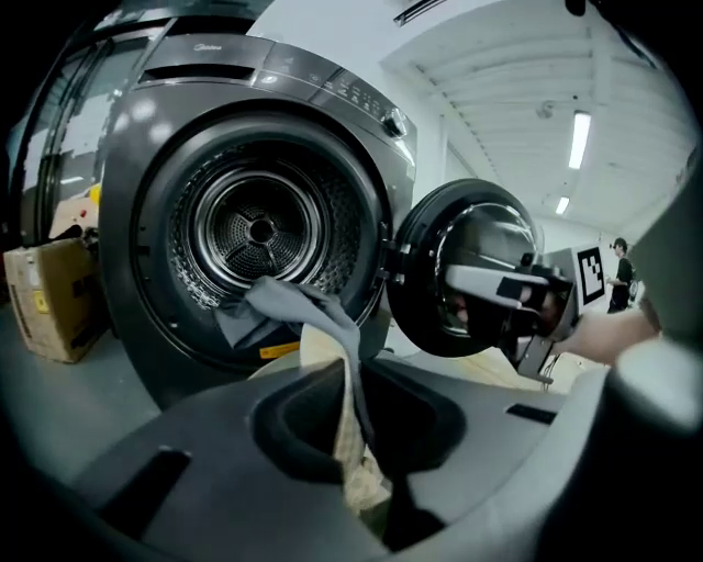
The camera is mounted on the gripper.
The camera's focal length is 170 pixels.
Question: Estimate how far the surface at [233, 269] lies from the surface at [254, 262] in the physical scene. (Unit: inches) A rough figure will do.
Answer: ~3 in

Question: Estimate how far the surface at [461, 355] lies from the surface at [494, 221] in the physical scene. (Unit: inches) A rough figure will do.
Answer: ~14 in

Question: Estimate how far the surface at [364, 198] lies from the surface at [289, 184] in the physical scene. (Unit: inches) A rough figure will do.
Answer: ~18 in

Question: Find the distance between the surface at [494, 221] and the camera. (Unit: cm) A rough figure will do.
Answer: ~28 cm

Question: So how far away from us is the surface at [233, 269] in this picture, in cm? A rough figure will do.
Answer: ~58 cm

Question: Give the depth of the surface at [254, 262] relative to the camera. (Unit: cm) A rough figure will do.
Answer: ~63 cm

